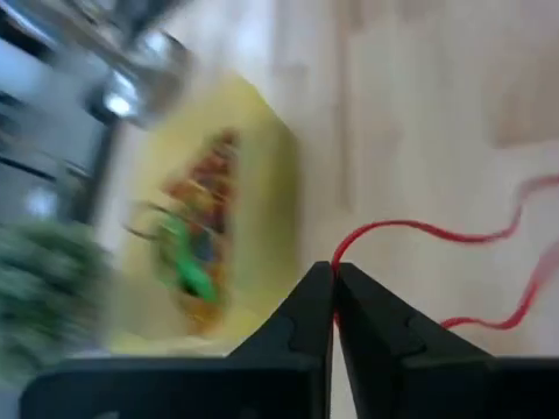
| depth of the spot at pixel column 132, row 163 (millimetres) | 508 |
| the spot at pixel column 539, row 109 camera range (millimetres) | 187 |
| real distance the spot at pixel column 132, row 163 to the spot at pixel column 539, row 109 (millimetres) | 460 |
